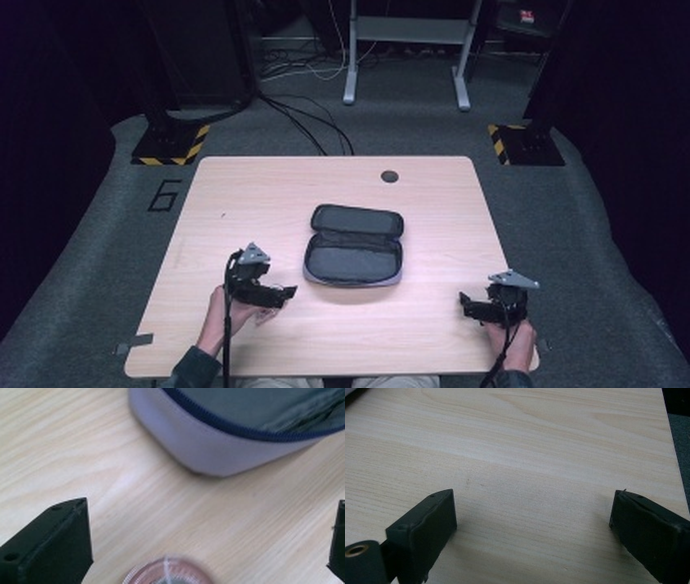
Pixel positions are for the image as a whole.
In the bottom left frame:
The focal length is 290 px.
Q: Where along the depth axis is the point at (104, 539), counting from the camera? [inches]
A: The point at (104, 539) sits about 6.2 in away.
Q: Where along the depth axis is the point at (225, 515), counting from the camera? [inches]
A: The point at (225, 515) sits about 6.7 in away.
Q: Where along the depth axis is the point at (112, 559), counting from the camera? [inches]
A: The point at (112, 559) sits about 6.0 in away.
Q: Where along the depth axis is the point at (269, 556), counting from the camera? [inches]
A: The point at (269, 556) sits about 6.3 in away.
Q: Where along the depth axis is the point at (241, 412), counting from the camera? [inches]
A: The point at (241, 412) sits about 7.9 in away.
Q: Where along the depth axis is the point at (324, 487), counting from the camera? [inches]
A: The point at (324, 487) sits about 7.3 in away.
